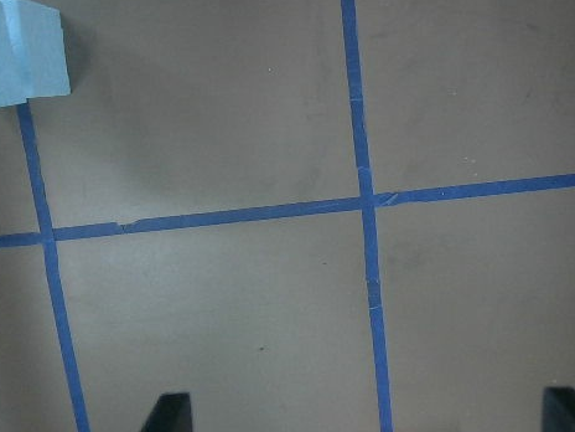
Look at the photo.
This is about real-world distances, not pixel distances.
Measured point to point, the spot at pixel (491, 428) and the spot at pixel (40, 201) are 39.8 centimeters apart.
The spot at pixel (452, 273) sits 43.9 centimeters from the camera.
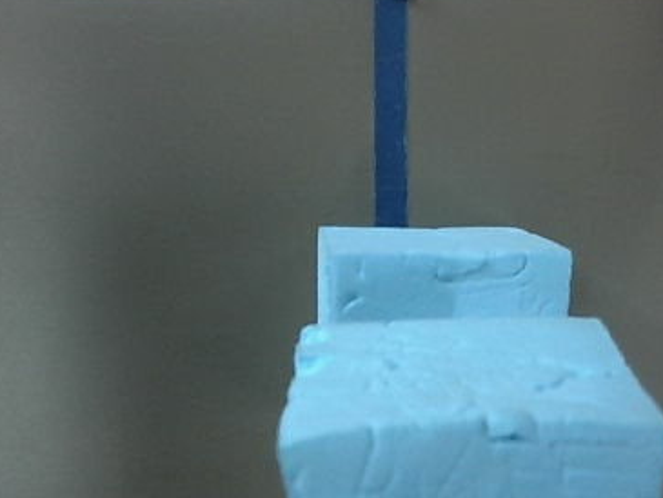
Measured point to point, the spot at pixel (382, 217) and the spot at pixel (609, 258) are 7.2 centimeters apart.
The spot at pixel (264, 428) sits 26.4 centimeters from the camera.
